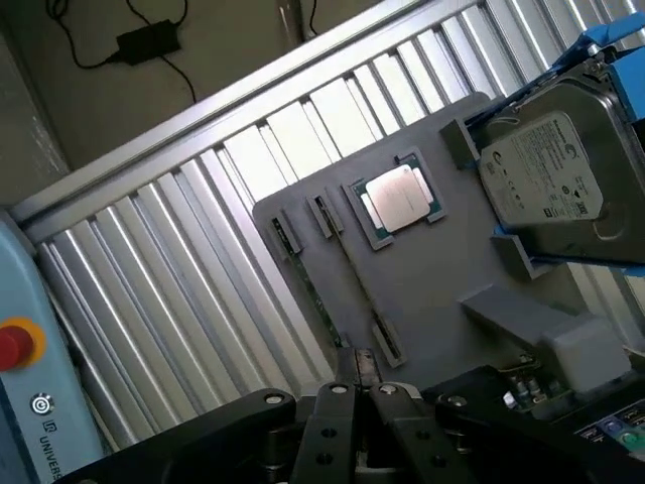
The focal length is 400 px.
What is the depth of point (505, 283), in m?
0.32
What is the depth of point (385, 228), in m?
0.30
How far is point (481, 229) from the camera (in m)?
0.31
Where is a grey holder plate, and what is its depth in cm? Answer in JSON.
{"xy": [433, 272], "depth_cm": 31.6}
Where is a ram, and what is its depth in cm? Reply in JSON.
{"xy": [319, 303], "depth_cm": 30.9}
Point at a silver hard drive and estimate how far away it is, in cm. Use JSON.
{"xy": [554, 176], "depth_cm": 21.9}
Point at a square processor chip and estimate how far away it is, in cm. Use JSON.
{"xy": [399, 199], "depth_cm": 29.9}
